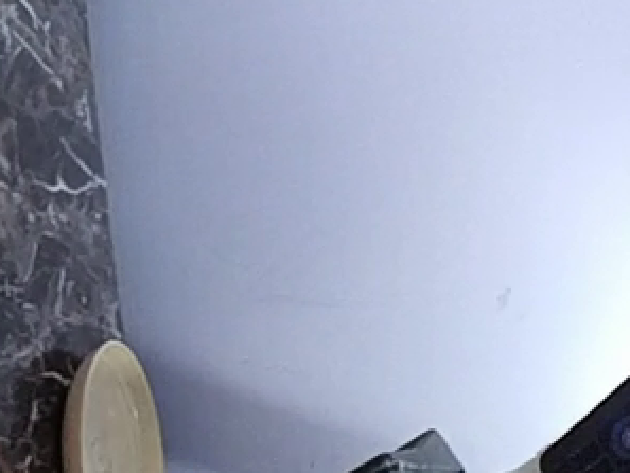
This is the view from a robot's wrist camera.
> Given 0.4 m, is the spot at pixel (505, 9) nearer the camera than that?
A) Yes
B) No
B
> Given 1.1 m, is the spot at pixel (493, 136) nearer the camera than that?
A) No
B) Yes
B
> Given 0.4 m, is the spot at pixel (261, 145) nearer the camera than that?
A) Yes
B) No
B
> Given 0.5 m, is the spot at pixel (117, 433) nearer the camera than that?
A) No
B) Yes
A
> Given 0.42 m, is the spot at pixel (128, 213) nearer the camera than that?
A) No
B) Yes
A
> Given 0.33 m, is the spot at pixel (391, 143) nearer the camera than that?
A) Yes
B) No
B
